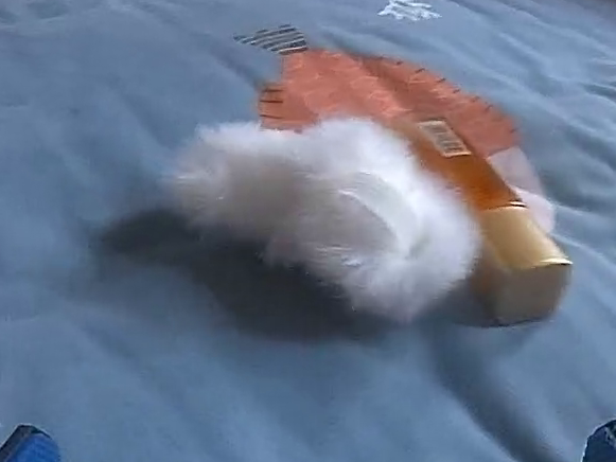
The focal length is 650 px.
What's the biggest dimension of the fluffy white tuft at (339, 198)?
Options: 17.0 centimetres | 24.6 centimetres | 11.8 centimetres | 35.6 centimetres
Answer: 11.8 centimetres
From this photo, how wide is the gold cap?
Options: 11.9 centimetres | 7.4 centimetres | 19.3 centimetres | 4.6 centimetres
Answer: 4.6 centimetres
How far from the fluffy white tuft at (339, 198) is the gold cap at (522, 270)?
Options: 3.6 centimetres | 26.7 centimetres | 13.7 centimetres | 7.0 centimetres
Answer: 7.0 centimetres
